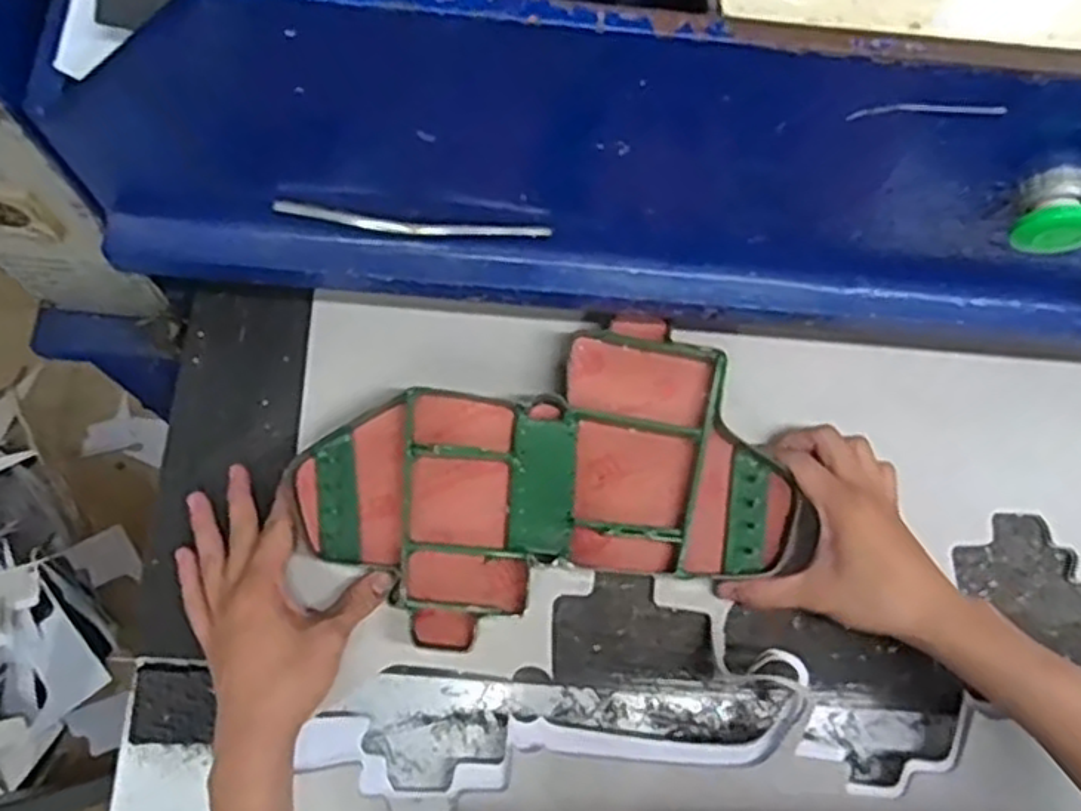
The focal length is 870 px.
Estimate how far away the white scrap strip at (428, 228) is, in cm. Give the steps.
Endpoints: (272, 210), (550, 236)
Actual size ≈ 15.2 cm
Size in pixels = sqrt((550 - 272)^2 + (236 - 210)^2) = 279 px
Distance = focal length * actual size / size in pixels = 870 * 15.2 / 279 = 47.4 cm
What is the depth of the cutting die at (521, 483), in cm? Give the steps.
Endpoints: (301, 546), (748, 443)
Actual size ≈ 29.6 cm
Size in pixels = sqrt((748 - 301)^2 + (546 - 443)^2) = 459 px
Distance = focal length * actual size / size in pixels = 870 * 29.6 / 459 = 56.1 cm
